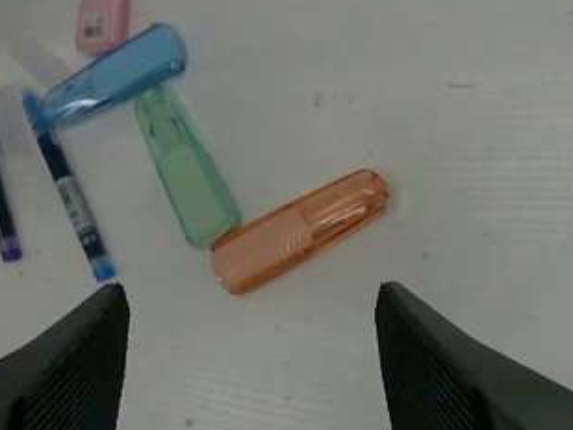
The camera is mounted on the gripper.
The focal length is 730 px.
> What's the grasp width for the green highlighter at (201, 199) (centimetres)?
2.6 cm.
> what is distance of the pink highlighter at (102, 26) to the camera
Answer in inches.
14.6 in.
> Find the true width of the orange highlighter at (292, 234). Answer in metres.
0.024 m.
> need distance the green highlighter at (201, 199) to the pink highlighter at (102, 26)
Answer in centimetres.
10.7 cm.
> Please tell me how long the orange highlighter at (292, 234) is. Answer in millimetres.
85 mm.
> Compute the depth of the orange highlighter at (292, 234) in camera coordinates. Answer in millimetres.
317 mm.
